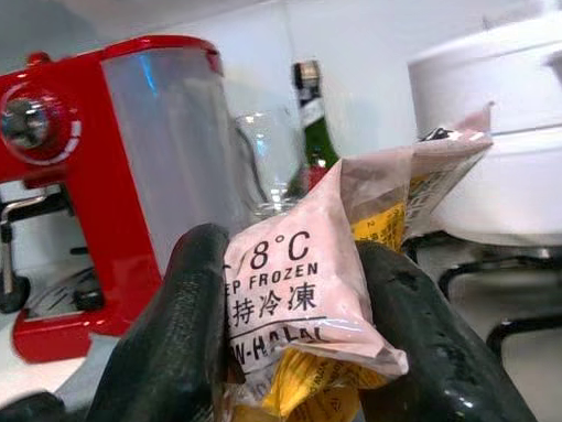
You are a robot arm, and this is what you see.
Give me the depth of the pink frozen food packet near (303, 293). No need to be exact.

around 67 mm

Need depth of the spot at (201, 324) from the camera. No need to be exact.

around 61 mm

How far away from the viewer does the spot at (460, 219) sit? No need to be exact.

around 372 mm

Depth of the spot at (80, 205) from the viewer? No need to be exact.

around 386 mm

